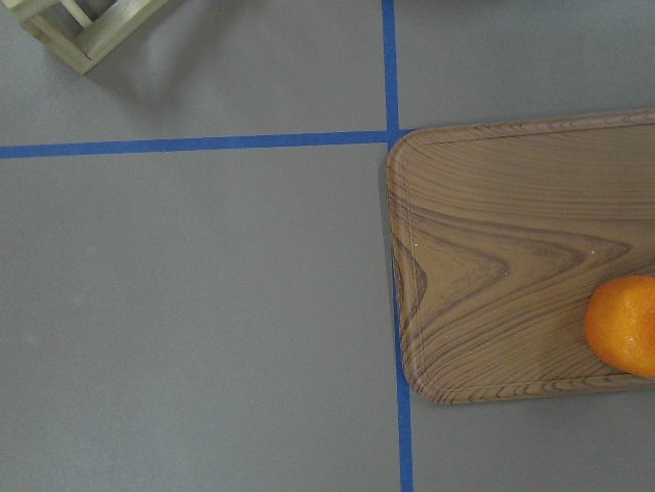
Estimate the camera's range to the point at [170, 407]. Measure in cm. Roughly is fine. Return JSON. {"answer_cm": 38}
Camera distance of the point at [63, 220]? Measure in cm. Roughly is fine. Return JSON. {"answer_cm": 39}
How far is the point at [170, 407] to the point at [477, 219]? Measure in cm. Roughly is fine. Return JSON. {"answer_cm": 29}
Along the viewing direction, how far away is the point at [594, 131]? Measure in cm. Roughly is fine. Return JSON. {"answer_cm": 37}
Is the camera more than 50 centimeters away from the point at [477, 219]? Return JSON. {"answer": false}
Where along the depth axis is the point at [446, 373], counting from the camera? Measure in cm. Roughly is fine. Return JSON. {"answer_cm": 37}
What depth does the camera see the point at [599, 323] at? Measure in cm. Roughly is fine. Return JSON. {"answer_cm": 34}
